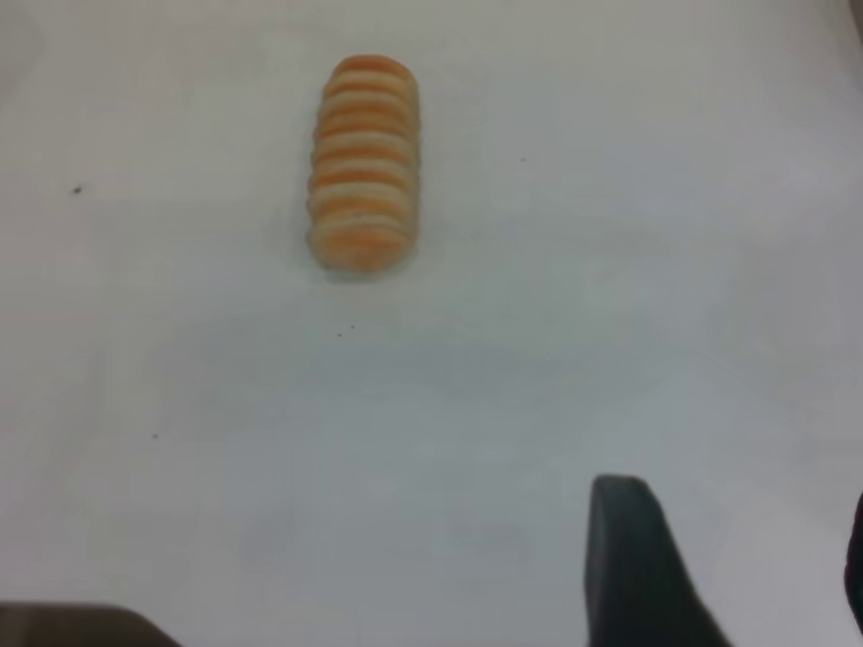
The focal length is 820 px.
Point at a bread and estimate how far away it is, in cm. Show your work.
Pixel: (364, 182)
Opposite edges: (312, 163), (418, 165)
Size in pixels = sqrt((418 - 312)^2 + (165 - 163)^2) = 106 px
Physical size ≈ 6.1 cm
Distance from the camera = focal length * physical size / size in pixels = 820 * 6.1 / 106 = 47.2 cm
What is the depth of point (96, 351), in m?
0.46
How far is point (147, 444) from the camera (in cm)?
43.4
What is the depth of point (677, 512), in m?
0.42
